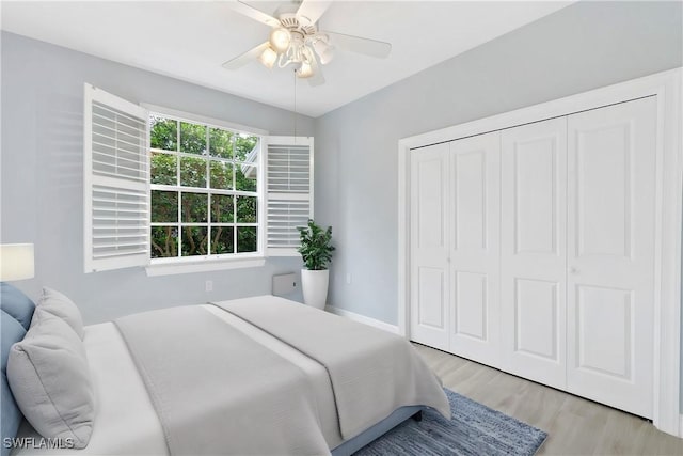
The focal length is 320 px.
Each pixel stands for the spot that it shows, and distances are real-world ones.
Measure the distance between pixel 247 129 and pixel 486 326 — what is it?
3573 millimetres

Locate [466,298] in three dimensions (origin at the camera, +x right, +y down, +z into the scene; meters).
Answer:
(1.19, 0.67, 3.04)

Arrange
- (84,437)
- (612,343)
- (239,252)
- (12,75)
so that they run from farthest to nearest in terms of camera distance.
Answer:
(239,252)
(12,75)
(612,343)
(84,437)

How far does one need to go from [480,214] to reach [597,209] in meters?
0.85

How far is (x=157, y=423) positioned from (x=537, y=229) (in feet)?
8.94

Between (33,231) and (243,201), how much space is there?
2122 millimetres

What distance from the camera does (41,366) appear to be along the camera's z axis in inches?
43.4

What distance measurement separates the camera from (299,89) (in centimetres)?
382

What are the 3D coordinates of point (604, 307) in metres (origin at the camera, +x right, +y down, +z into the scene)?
(1.84, 0.55, 2.23)

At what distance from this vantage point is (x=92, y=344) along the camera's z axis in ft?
6.06

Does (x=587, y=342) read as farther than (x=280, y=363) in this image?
Yes

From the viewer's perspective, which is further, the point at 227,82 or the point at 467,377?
the point at 227,82

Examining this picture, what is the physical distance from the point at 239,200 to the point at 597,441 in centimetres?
412

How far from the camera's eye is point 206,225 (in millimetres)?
4000

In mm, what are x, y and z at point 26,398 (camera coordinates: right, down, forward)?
(-1060, 574, 1072)

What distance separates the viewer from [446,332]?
3.21m

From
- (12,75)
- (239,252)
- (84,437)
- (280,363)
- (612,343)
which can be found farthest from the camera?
(239,252)

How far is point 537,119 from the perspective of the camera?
2.52 meters

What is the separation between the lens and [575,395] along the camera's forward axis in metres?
2.35

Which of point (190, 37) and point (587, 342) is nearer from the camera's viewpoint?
point (587, 342)

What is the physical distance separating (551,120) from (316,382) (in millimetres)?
2532

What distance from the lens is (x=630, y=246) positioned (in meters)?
2.12

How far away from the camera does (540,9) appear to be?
240 cm
